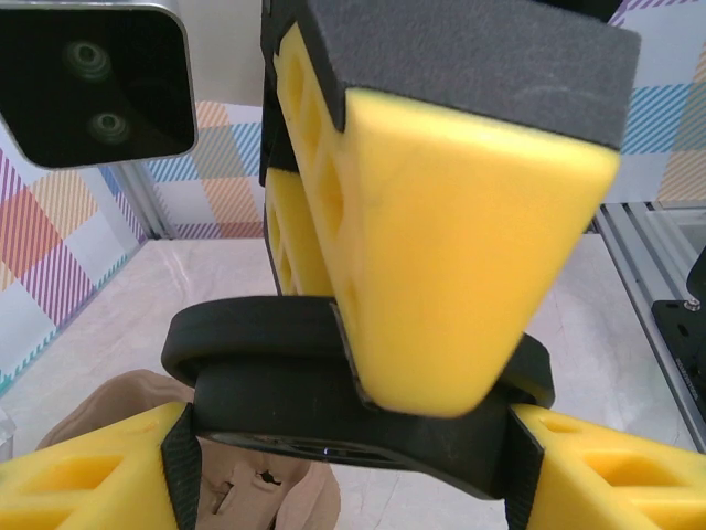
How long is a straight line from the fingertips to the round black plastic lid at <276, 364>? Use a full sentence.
Distance from the claw tips to the round black plastic lid at <276, 364> is estimated at 3.1 centimeters.
